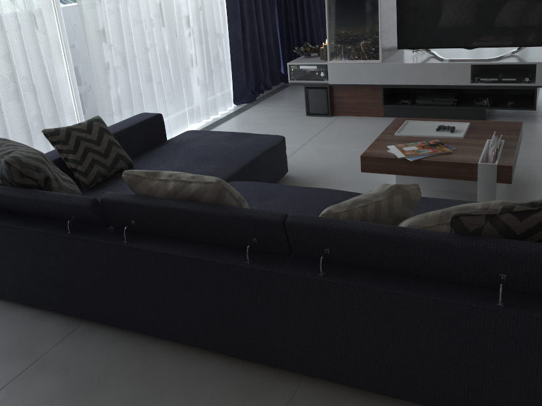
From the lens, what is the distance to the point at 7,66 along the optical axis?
353cm

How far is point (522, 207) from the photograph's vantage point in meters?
1.72

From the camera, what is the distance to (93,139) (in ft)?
10.7

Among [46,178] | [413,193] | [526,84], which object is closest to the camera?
[413,193]

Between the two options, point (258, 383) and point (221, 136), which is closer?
point (258, 383)

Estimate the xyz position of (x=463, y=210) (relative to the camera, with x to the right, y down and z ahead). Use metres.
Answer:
(0.64, 0.02, 1.89)

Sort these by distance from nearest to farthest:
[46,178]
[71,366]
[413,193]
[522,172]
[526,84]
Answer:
1. [413,193]
2. [71,366]
3. [46,178]
4. [522,172]
5. [526,84]

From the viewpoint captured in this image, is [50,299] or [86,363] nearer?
[86,363]

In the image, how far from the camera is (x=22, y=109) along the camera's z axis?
3645mm

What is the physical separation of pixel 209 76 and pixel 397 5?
6.27 feet

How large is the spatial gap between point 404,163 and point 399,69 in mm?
1964

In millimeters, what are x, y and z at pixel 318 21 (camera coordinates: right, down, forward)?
(549, -2118, 6489)

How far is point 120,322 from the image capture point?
2.43 m

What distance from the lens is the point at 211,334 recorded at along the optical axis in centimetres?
222

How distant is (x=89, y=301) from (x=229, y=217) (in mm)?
843

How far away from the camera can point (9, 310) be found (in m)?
2.72

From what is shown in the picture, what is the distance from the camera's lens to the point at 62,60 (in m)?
3.93

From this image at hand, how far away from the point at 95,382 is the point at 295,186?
1358 millimetres

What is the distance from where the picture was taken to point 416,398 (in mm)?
1903

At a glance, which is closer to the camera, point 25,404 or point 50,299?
point 25,404

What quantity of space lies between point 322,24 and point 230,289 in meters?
5.05

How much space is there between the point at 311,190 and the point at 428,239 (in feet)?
4.06

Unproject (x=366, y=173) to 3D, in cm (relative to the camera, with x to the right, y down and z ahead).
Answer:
(65, -20, 390)
